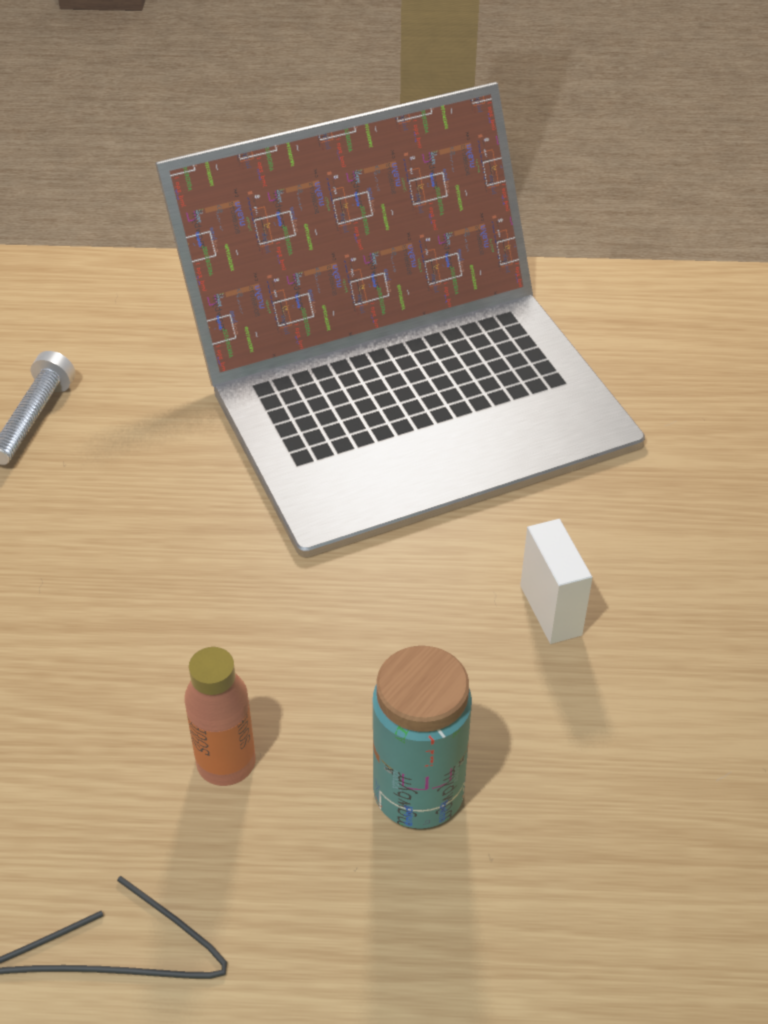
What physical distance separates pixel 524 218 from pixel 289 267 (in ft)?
6.095

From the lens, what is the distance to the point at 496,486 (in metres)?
1.169

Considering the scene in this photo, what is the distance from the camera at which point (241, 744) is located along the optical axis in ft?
3.144

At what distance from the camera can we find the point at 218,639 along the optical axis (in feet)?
3.525

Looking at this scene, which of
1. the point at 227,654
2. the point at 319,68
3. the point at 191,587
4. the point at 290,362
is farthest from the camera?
the point at 319,68

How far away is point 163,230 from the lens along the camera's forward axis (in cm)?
298.6

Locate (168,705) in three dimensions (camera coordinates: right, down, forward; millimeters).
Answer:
(-161, 145, 1033)

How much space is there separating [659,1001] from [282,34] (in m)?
3.114

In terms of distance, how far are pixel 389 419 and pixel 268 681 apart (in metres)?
0.289

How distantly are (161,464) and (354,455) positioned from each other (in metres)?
0.169

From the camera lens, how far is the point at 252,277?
124.1 cm

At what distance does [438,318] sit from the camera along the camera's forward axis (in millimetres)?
1314

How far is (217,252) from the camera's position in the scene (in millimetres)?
1224

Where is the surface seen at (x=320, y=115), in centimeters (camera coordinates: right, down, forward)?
(-15.1, -94.6, 329.4)

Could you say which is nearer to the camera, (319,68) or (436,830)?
(436,830)

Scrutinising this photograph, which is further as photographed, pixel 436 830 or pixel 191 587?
pixel 191 587

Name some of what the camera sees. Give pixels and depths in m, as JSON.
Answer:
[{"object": "laptop", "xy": [381, 319], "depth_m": 1.294}, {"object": "box", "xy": [555, 581], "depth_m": 1.024}]

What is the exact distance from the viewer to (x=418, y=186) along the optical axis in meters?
1.274
